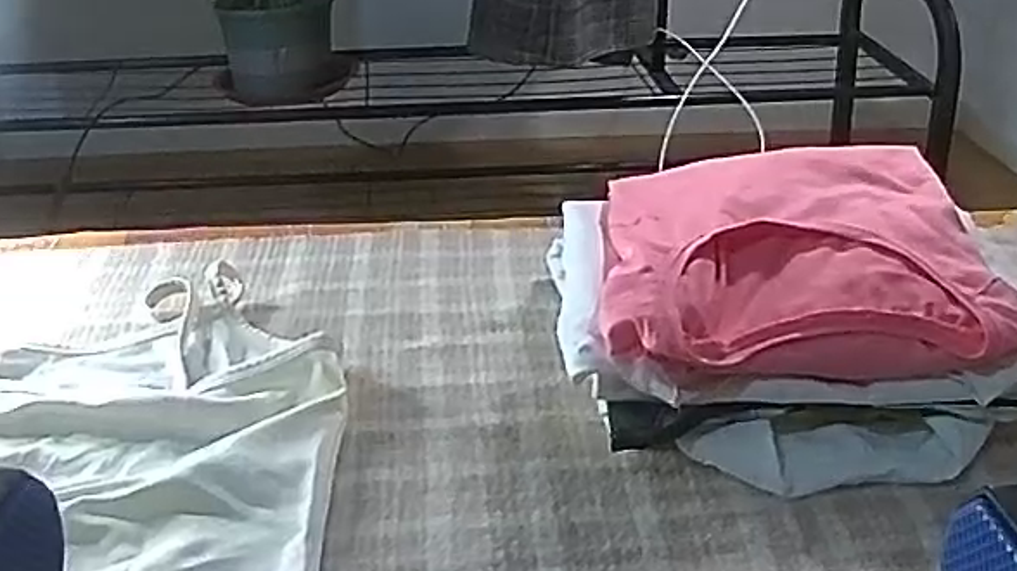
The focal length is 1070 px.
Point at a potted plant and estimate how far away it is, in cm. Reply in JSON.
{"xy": [277, 23], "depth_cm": 126.2}
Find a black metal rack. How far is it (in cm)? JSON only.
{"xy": [161, 85], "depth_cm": 136.7}
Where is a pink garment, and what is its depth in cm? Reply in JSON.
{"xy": [806, 258], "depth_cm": 57.0}
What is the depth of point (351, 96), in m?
1.329
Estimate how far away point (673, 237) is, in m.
0.585
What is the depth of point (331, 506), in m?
0.496
